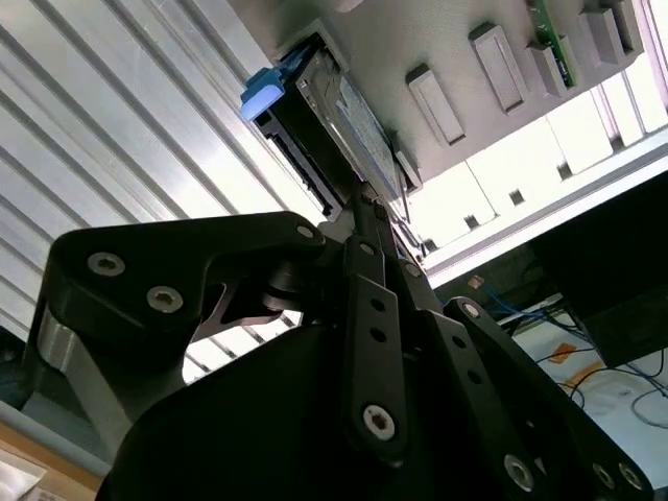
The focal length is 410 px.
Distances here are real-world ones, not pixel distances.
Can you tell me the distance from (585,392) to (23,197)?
1605 millimetres

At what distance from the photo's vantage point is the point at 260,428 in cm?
6.4

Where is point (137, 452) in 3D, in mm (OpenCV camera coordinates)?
(-26, 27, 55)

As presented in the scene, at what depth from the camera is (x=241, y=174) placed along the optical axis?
0.332 metres

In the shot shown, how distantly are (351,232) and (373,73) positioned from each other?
182 millimetres

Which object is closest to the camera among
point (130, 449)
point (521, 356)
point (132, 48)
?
point (130, 449)

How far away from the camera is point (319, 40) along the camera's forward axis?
0.789 ft

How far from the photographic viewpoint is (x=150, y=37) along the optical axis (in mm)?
281

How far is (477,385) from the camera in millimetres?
82

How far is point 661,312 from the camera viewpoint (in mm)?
964

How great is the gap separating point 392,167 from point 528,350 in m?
1.267

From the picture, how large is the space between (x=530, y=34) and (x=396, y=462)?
0.948 ft

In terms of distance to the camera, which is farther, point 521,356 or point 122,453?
point 521,356

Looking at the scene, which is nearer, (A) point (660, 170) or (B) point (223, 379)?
(B) point (223, 379)

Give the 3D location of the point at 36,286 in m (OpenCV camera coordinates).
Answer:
(-0.291, 0.038, 0.400)

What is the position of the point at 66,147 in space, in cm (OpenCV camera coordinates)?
(-21.2, -8.0, 32.6)

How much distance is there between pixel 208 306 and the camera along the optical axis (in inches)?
3.82

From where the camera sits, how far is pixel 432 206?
13.39 inches

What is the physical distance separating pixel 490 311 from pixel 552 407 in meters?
1.379

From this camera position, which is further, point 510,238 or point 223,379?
point 510,238

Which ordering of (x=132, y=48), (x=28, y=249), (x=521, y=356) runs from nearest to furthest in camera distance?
1. (x=521, y=356)
2. (x=132, y=48)
3. (x=28, y=249)

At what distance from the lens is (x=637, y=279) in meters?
0.976

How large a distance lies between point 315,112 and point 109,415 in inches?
4.67
